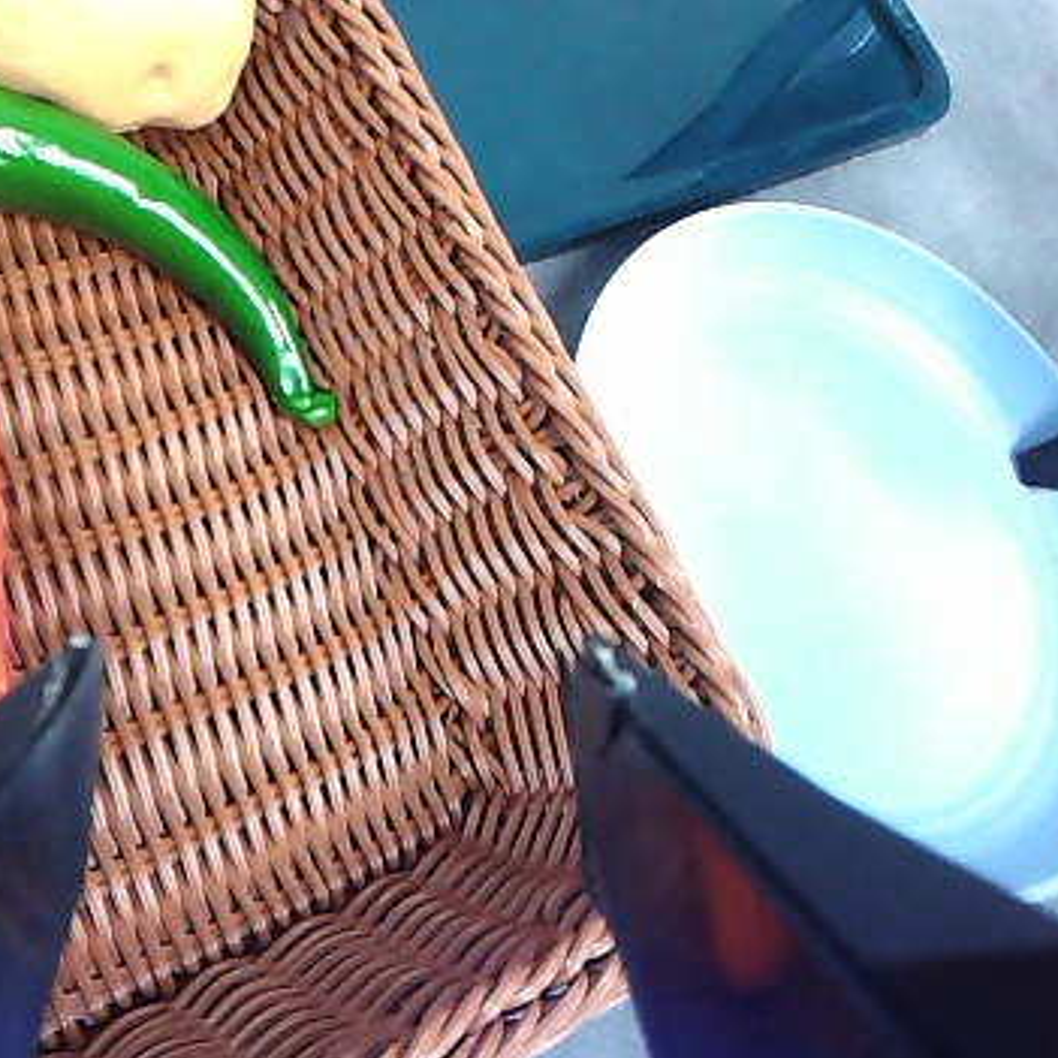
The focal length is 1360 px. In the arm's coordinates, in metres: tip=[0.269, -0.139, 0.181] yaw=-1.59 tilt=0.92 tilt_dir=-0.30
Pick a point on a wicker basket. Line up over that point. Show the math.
Wicker basket: pixel (278, 932)
Where the gripper would land: (37, 944)
Gap right in the picture ≈ -0.014 m (measured parallel to the ground, though from here the point appears right of the landing spot)
Gap up in the picture ≈ -0.027 m
Picture right, in the arm's axes = (cos(yaw), sin(yaw)) = (cos(-1.59), sin(-1.59)) = (-0.019, -1.000)
Picture up, in the arm's axes = (-sin(yaw), cos(yaw)) = (1.000, -0.019)
Move = gap right * picture right + gap up * picture up = -0.014 * (-0.019, -1.000) + (-0.027) * (1.000, -0.019) = (-0.027, 0.015) m
Target = tip + move = (0.269, -0.139) + (-0.027, 0.015) = (0.242, -0.124) m
Distance to move = sqrt((-0.027)^2 + 0.015^2) = 0.031 m
Lined up already (within 0.02 m)? 0.031 >= 0.02, so no
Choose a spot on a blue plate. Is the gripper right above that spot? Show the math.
Blue plate: pixel (950, 640)
Where the gripper would land: (37, 944)
Gap right in the picture ≈ 0.252 m
Gap up in the picture ≈ 0.095 m
Picture right, in the arm's axes = (cos(yaw), sin(yaw)) = (cos(-1.59), sin(-1.59)) = (-0.019, -1.000)
Picture up, in the arm's axes = (-sin(yaw), cos(yaw)) = (1.000, -0.019)
Move = gap right * picture right + gap up * picture up = 0.252 * (-0.019, -1.000) + 0.095 * (1.000, -0.019) = (0.090, -0.254) m
Target = tip + move = (0.269, -0.139) + (0.090, -0.254) = (0.359, -0.393) m
Distance to move = sqrt(0.090^2 + (-0.254)^2) = 0.269 m
Lined up (within 0.02 m)? 0.269 >= 0.02, so no
